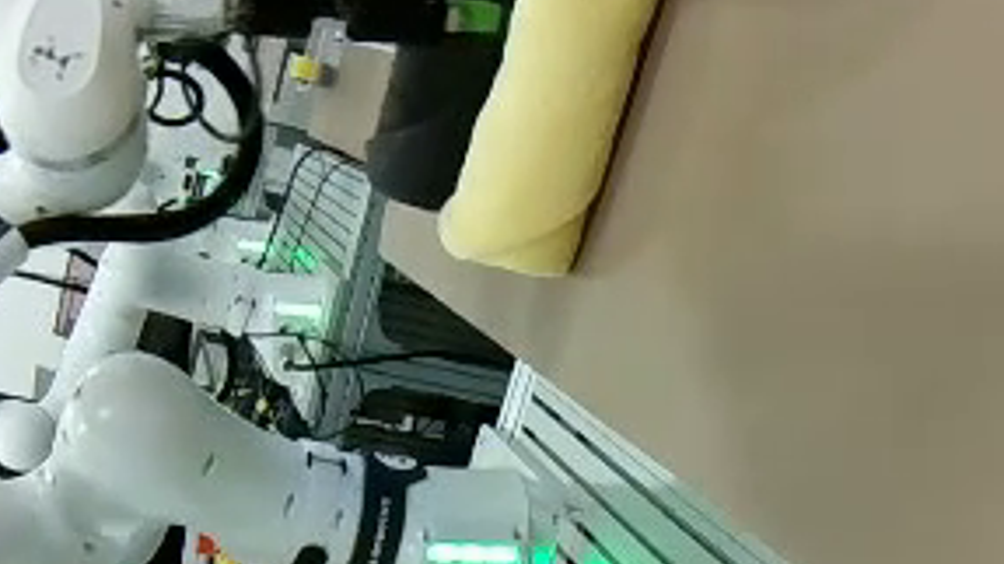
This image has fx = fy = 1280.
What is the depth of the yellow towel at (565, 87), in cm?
69.1
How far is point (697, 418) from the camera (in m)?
0.557
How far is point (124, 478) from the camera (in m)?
0.882
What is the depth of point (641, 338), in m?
0.626
